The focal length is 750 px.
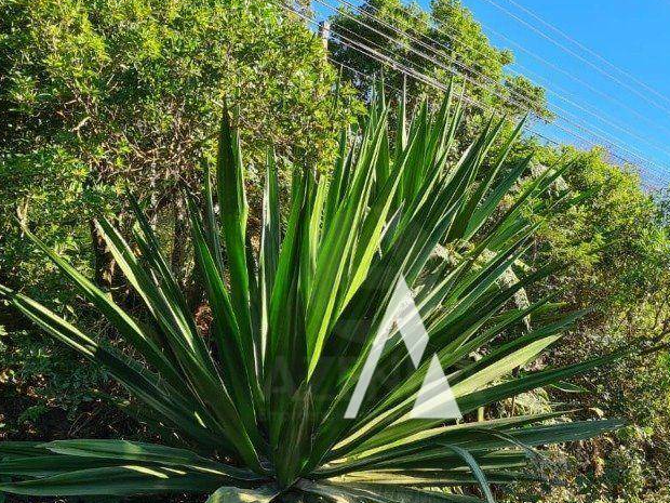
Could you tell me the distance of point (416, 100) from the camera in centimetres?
1153

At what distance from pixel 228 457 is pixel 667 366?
4.19 meters

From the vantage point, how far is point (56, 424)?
13.8ft

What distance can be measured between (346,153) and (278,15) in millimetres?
1498

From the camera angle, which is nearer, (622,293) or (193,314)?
(193,314)

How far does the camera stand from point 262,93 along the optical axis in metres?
4.52

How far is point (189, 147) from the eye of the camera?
461 cm

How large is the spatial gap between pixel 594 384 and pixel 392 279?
3.22 meters

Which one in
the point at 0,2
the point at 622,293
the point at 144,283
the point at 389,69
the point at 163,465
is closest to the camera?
the point at 163,465

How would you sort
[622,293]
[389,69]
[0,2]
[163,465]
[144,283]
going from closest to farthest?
[163,465] < [144,283] < [0,2] < [622,293] < [389,69]

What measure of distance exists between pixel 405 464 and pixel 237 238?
4.13 feet

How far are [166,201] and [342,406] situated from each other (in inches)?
93.5

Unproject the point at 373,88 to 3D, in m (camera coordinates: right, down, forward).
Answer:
(0.23, -0.96, 4.56)

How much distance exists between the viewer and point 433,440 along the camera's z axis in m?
3.14

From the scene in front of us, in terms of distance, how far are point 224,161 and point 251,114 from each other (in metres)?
1.45

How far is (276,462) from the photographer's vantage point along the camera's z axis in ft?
10.0

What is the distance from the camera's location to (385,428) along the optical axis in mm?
3297

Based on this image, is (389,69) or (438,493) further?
(389,69)

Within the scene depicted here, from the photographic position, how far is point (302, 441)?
2.96 meters

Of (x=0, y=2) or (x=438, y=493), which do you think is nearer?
(x=438, y=493)

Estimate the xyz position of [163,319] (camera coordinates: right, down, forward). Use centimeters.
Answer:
(-77, 31, 341)

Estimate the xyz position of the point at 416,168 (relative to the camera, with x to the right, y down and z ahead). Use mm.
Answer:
(433, -436, 4008)

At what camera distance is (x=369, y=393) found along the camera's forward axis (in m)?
3.23
